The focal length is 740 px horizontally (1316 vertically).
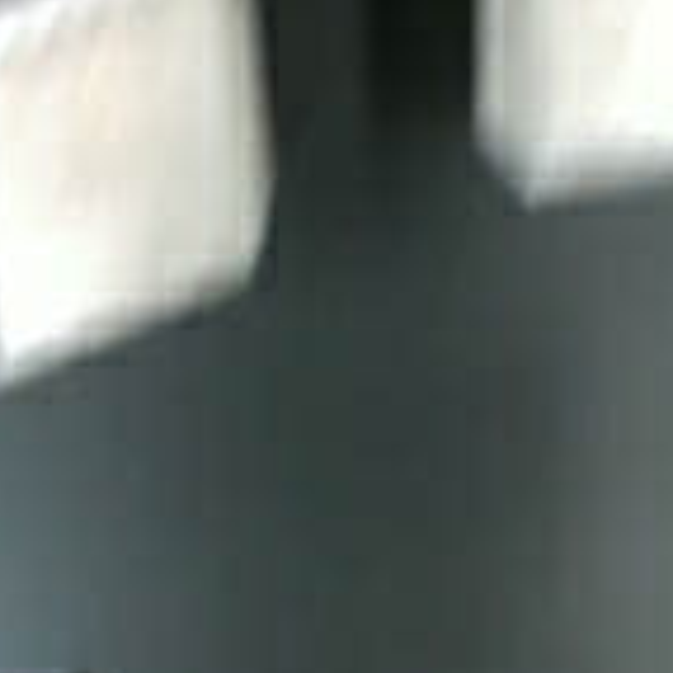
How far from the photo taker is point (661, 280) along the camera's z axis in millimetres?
122

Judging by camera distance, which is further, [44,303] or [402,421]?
[402,421]

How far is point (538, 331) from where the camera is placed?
0.401 feet

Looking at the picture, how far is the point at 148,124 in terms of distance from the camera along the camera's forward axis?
0.284ft

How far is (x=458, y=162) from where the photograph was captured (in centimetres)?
11.7

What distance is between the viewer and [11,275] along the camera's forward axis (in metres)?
0.09

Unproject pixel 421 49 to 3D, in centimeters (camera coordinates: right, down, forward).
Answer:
(1.3, -2.5, 11.4)

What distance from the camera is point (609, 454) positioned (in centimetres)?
12.6

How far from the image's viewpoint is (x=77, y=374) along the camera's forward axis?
12.0 cm

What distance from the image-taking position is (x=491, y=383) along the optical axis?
12.3 cm

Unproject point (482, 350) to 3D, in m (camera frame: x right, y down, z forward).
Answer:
(0.024, 0.001, 0.122)

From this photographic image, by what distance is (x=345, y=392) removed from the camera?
4.82 inches

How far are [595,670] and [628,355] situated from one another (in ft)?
0.11

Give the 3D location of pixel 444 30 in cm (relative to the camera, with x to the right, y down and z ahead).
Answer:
(1.7, -2.6, 11.4)

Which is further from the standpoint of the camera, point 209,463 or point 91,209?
point 209,463

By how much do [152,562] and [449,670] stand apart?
53 millimetres

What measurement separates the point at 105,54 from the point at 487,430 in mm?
70

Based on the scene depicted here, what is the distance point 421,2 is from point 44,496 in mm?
75
